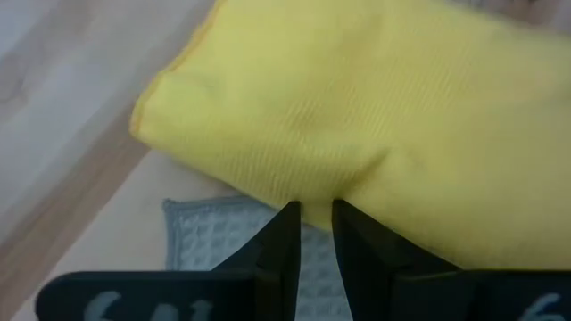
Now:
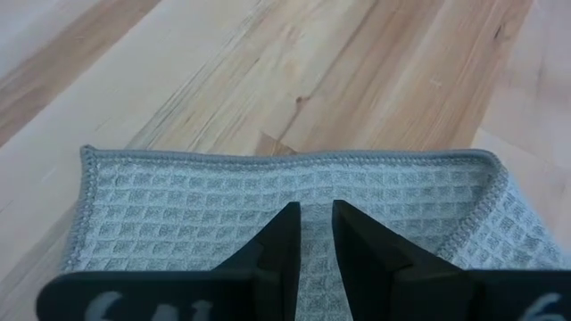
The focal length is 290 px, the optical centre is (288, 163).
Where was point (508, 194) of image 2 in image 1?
out of view
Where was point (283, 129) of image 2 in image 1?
hidden
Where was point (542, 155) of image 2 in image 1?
out of view
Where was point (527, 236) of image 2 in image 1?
out of view
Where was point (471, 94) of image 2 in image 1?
out of view
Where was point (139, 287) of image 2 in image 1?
on the gripper
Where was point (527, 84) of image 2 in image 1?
out of view
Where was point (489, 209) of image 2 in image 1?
out of view
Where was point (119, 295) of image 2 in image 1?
on the gripper
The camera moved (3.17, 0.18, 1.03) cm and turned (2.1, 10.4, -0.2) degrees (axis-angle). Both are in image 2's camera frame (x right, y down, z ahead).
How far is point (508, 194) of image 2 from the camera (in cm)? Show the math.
Same point in image 1: out of view, so can't triangulate
Depth by eye ≈ 11.3 cm
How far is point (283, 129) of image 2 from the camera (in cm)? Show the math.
Same point in image 1: hidden, so can't triangulate
Depth by eye ≈ 13.4 cm
